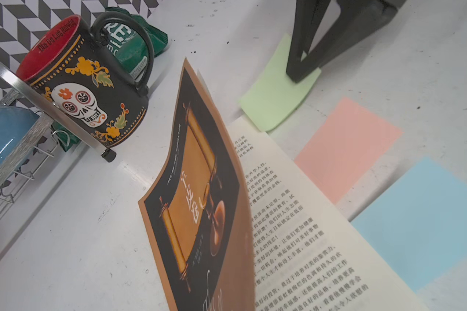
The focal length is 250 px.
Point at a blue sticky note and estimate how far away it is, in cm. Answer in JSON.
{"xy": [429, 220], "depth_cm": 15.3}
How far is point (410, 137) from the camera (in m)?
0.180
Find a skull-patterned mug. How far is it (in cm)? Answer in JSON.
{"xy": [70, 67], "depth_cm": 27.0}
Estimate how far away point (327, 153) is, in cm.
20.2
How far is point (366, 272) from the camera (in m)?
0.156
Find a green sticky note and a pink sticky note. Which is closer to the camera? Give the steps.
Green sticky note: at (275, 95), depth ≈ 24.8 cm
Pink sticky note: at (353, 138), depth ≈ 19.7 cm
Comparison: 19.7 < 24.8
Closer: pink sticky note
